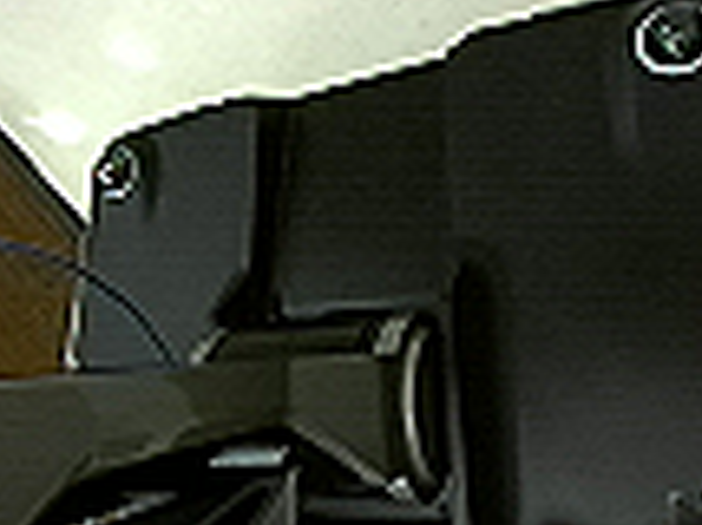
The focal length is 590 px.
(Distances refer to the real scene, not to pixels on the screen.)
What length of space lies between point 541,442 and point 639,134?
0.221m

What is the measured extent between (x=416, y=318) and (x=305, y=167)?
0.231 meters

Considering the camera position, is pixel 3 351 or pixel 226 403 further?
pixel 3 351

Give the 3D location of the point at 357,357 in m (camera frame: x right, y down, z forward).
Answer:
(0.005, 0.060, 0.375)

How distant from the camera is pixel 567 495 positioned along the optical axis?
1.229 ft

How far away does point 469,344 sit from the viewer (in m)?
0.412

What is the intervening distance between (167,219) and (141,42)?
0.587m

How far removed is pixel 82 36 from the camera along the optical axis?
1.114m

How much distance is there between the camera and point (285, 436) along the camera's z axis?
0.300 m

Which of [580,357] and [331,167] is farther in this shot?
[331,167]

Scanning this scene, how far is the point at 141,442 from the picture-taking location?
224 mm

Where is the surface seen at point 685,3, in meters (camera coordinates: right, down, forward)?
(0.231, -0.179, 0.389)

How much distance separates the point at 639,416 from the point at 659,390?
0.069 feet

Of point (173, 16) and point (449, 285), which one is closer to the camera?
point (449, 285)

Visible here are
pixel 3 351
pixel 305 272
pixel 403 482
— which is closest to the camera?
pixel 403 482

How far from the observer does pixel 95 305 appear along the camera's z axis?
619mm

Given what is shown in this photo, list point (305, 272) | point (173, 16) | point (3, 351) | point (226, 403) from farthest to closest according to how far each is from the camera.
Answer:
point (3, 351) → point (173, 16) → point (305, 272) → point (226, 403)

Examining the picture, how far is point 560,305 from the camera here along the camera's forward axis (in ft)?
1.306

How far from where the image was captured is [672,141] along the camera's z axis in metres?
0.387

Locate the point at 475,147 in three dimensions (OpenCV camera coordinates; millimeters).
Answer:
(95, -87, 441)

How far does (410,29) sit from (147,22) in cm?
49.8

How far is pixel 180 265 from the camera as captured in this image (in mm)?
578

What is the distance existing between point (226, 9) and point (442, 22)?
0.376m
